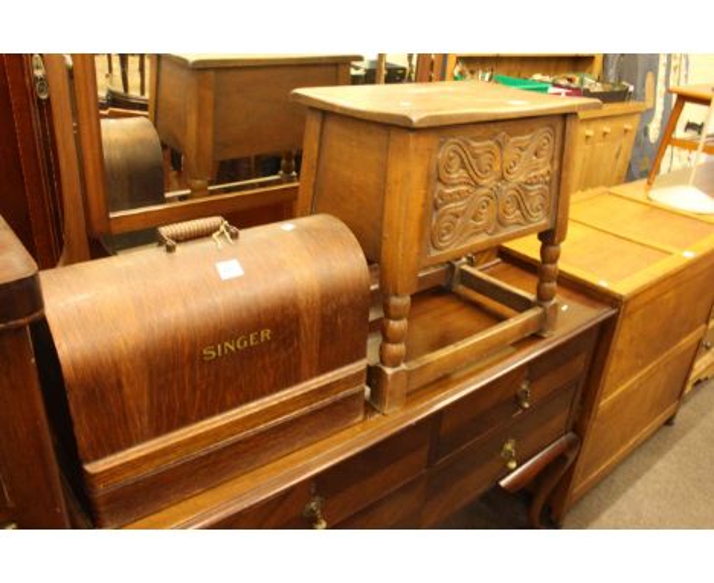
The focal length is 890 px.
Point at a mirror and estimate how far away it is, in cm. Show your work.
Location: (194, 136)
Endpoints: (81, 164), (411, 78)
Apparent size = √((411 - 81)² + (164 - 78)²) = 341 px
Actual size ≈ 54.5 cm
Distance = focal length · actual size / apparent size = 890 · 54.5 / 341 = 142.2 cm
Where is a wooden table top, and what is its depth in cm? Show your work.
Location: (438, 103)
Endpoints: (295, 99), (600, 106)
Apparent size = √((600 - 295)² + (106 - 99)²) = 305 px
Actual size ≈ 44.3 cm
Distance = focal length · actual size / apparent size = 890 · 44.3 / 305 = 129.3 cm
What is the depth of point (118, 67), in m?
1.29
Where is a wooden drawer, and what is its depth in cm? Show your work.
Location: (345, 487)
Endpoints: (211, 527), (427, 452)
Apparent size = √((427 - 211)² + (527 - 452)²) = 229 px
Actual size ≈ 34.4 cm
Distance = focal length · actual size / apparent size = 890 · 34.4 / 229 = 133.7 cm
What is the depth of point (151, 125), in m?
1.39
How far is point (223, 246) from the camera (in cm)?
114.6
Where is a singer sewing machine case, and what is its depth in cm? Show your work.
Location: (206, 359)
Endpoints: (69, 432), (368, 277)
Apparent size = √((368 - 69)² + (432 - 277)²) = 337 px
Actual size ≈ 42.5 cm
Distance = focal length · actual size / apparent size = 890 · 42.5 / 337 = 112.2 cm
